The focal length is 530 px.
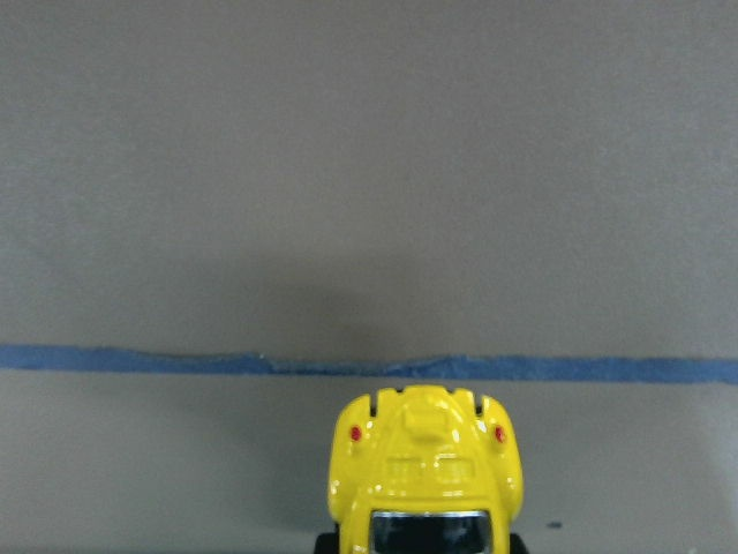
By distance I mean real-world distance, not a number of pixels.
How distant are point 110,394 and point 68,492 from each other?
0.174ft

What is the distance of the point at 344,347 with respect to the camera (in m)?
0.173

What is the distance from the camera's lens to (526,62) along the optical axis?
0.137 meters

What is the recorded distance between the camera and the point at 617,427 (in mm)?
182

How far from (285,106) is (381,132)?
27 millimetres

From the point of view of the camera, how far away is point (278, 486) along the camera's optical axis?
0.198m

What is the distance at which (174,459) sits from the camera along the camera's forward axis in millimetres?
195

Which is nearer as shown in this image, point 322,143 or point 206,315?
point 322,143

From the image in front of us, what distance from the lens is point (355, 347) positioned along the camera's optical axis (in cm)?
17.3

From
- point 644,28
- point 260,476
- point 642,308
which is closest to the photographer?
point 644,28

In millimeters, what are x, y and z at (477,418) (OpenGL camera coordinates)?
(26, -34, -127)

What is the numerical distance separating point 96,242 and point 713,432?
8.30 inches

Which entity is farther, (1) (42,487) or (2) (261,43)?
(1) (42,487)

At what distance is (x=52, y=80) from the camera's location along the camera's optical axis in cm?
14.3

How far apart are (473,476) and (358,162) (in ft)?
0.282

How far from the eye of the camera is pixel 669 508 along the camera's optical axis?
196 mm

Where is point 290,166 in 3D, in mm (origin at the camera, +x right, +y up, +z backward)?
(-23, 30, -150)

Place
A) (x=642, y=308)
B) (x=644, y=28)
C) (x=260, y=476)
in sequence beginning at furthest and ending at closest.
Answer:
(x=260, y=476) > (x=642, y=308) > (x=644, y=28)

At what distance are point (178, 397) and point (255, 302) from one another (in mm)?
48

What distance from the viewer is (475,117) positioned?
143mm

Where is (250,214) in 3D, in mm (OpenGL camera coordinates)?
(-35, 18, -156)

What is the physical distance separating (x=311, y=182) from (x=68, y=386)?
113 mm
